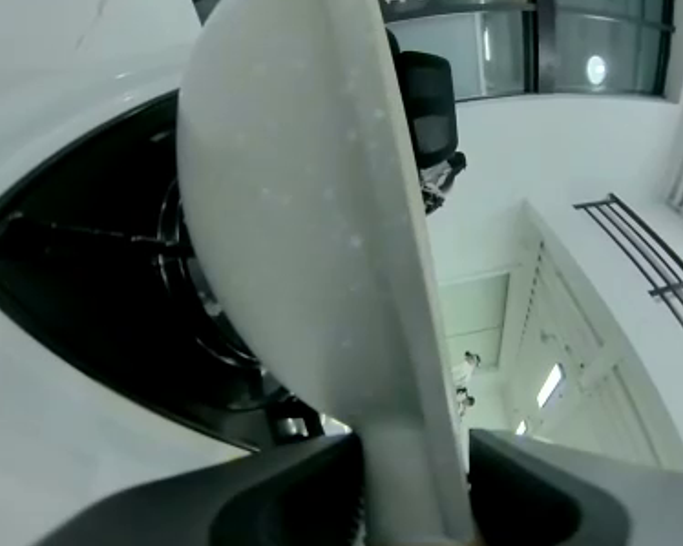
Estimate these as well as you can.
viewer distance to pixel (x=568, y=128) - 2.11 metres
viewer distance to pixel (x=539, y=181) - 2.55 metres
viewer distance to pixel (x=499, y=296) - 3.91 metres
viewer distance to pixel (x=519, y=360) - 4.48 metres
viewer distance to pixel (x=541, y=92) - 2.11 metres
